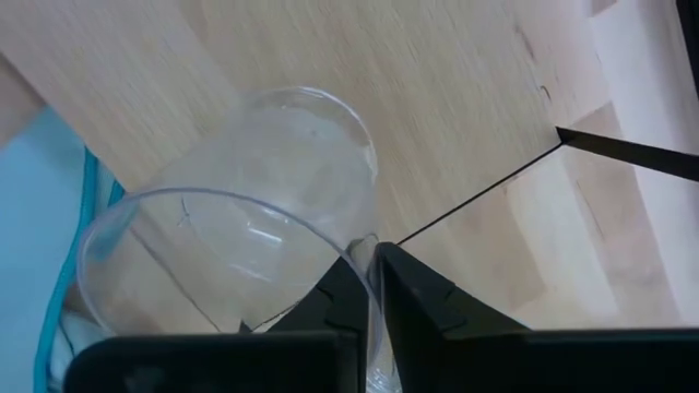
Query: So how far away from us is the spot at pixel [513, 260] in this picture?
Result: I'd estimate 25.3 cm.
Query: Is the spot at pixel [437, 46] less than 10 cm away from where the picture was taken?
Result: No.
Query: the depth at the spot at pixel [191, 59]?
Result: Maybe 15.5 cm.
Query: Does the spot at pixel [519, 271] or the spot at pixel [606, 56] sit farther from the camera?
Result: The spot at pixel [519, 271] lies farther out.
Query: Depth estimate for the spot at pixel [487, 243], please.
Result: 24.7 cm from the camera.
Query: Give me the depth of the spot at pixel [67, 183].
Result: Roughly 19.8 cm.
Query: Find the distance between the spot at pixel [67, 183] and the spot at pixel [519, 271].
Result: It comes to 29.4 cm.
